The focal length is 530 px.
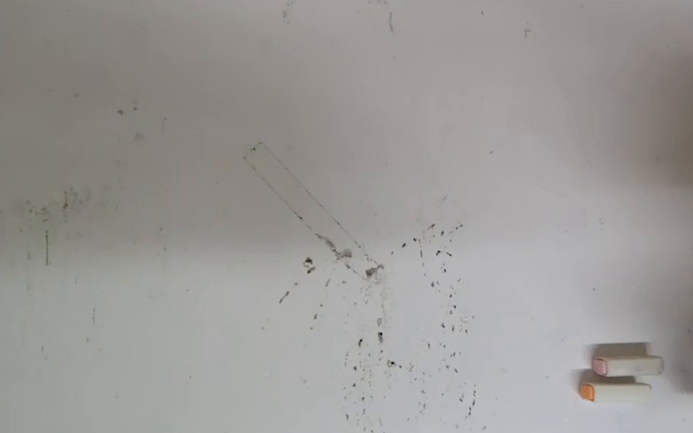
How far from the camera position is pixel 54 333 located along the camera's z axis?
0.253 m

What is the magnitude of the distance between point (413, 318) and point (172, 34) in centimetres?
17.8

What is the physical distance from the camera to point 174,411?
0.252 meters

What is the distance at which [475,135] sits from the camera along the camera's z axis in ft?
0.945

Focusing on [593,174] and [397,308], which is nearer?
[397,308]

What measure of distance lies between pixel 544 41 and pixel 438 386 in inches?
7.72

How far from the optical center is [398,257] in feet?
0.896

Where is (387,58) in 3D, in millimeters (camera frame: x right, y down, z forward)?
(24, -79, 290)

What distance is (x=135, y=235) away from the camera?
0.263 metres

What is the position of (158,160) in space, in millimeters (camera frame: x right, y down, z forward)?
(-87, -24, 270)

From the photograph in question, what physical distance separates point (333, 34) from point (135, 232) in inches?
5.36

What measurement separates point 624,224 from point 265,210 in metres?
0.204

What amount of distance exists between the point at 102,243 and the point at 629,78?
30.2cm

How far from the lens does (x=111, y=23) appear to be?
0.914ft

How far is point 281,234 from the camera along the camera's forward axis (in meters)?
0.269

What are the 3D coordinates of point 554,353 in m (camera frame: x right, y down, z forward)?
(0.116, 0.071, 0.272)

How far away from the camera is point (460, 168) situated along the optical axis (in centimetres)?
28.4

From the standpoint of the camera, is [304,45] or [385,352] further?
[304,45]

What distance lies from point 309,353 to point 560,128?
0.604 ft

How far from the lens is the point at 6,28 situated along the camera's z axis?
0.897 feet
